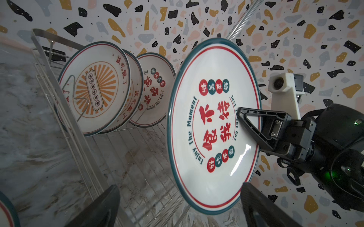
> Vertical misalignment, gripper frame, to the sunburst plate at x=94, y=88: how much and which way in centimetres? Answer in JSON. Use signs: + is down.
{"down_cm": -2.6}
> Determine the axial distance between the fingertips and the sunburst plate at x=94, y=88. Give it in centimetres. Answer in JSON.
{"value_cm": 19.3}
> Compute the lateral displacement of the sunburst plate at x=94, y=88 from the center of the fingertips. Give it in centimetres. Answer in JSON. Use signs: + is right.
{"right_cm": -16.7}
